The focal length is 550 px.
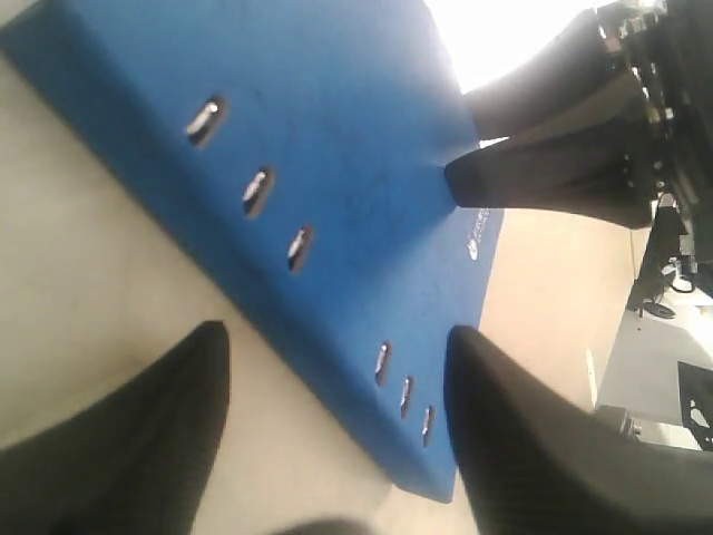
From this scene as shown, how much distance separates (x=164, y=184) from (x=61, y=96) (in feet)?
0.081

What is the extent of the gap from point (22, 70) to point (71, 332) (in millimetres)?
52

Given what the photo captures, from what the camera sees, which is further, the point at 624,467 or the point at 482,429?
the point at 482,429

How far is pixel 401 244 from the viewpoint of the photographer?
0.589 ft

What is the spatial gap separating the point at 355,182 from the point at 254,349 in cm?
5.5

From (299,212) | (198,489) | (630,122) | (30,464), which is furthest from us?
(630,122)

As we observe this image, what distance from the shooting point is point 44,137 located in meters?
0.109

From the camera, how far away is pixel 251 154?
0.124 m

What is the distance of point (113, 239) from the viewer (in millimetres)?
119

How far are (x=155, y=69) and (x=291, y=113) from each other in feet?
0.126

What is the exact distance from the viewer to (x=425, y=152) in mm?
204

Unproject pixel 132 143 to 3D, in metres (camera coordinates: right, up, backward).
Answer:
(-0.044, 0.020, -0.110)

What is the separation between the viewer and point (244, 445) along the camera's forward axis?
0.144 meters

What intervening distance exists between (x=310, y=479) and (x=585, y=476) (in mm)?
115

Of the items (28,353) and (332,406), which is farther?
(332,406)

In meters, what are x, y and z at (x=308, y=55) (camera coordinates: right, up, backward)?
(-0.013, 0.050, -0.148)

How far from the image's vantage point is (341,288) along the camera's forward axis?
14.7cm

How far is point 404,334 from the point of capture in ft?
0.571

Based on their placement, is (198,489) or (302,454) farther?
(302,454)

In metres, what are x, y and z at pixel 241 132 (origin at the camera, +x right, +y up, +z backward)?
(-0.025, 0.025, -0.122)

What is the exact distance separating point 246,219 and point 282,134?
0.025m

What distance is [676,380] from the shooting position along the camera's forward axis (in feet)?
6.920

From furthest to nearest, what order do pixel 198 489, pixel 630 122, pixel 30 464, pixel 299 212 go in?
pixel 630 122 → pixel 299 212 → pixel 198 489 → pixel 30 464
